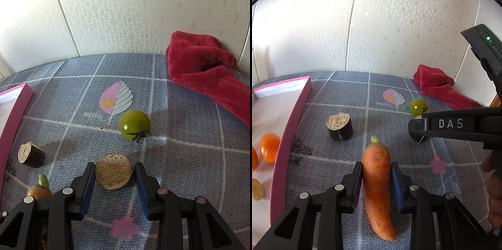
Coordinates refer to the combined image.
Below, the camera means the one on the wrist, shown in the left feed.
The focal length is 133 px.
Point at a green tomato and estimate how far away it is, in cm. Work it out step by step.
Pixel: (135, 124)
Edge pixels: (122, 135), (147, 115)
Apparent size = sqrt((147 - 122)**2 + (135 - 115)**2) = 32 px
Real size ~ 3.3 cm
Distance = focal length * real size / apparent size = 133 * 3.3 / 32 = 13.7 cm
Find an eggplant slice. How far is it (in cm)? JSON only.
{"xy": [114, 171], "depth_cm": 10.8}
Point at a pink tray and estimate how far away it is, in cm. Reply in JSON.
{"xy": [16, 118], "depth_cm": 19.2}
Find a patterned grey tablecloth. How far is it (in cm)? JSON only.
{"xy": [193, 163], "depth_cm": 12.3}
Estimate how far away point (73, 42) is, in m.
0.250
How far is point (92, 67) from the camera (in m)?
0.241
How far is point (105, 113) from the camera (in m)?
0.176
